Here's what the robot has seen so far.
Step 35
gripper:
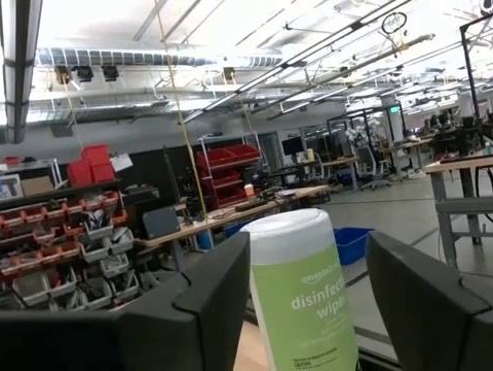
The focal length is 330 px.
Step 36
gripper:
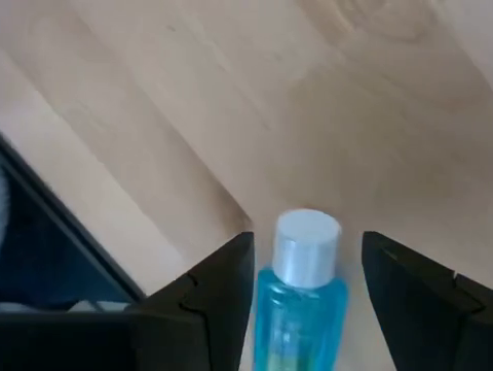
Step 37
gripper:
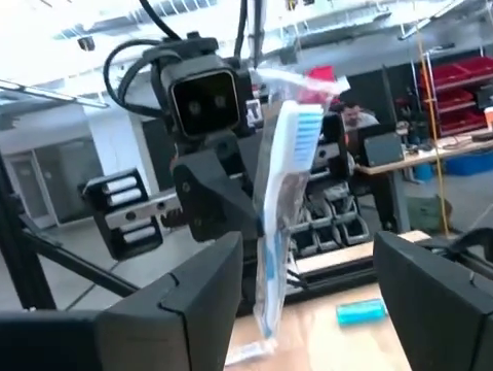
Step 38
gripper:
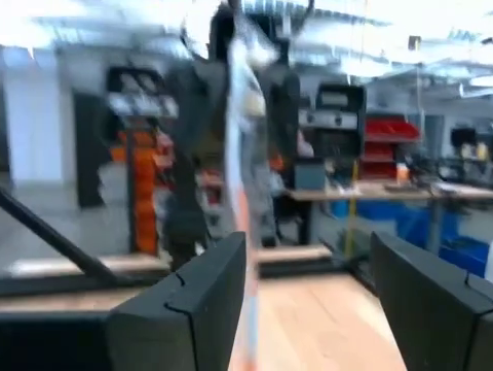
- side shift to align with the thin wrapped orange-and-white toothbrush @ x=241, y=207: 1 in to the left
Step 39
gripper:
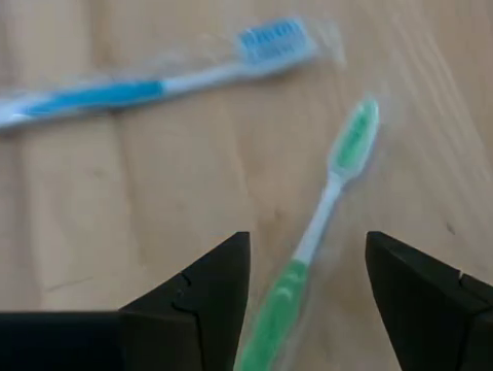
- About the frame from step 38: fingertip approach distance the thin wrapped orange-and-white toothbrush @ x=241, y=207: 3 in
